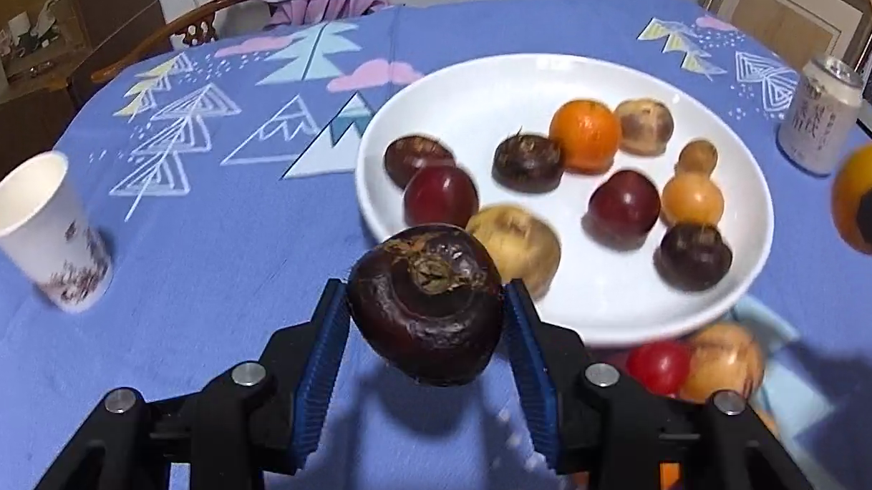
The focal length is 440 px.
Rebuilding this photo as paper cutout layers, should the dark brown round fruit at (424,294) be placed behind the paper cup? no
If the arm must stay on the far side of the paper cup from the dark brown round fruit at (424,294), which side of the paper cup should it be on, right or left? left
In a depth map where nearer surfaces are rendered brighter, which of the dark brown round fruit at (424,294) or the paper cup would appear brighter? the dark brown round fruit
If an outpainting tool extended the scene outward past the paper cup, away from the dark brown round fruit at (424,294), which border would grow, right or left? left
